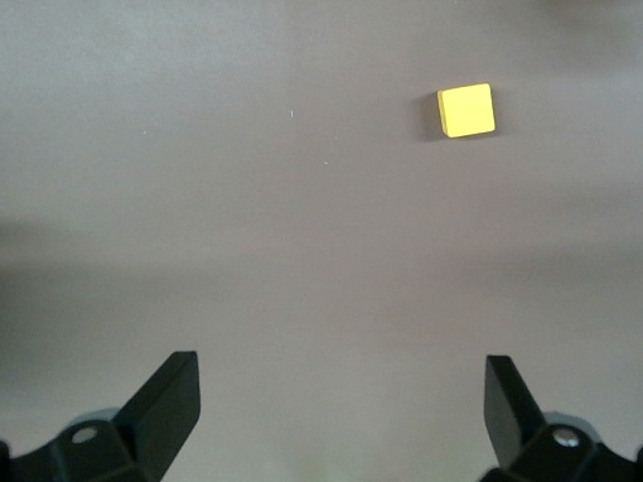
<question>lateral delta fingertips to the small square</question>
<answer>Right by 10.3 cm.</answer>
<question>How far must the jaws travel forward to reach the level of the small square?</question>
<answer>35.4 cm.</answer>
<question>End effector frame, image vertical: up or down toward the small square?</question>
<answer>Up.</answer>
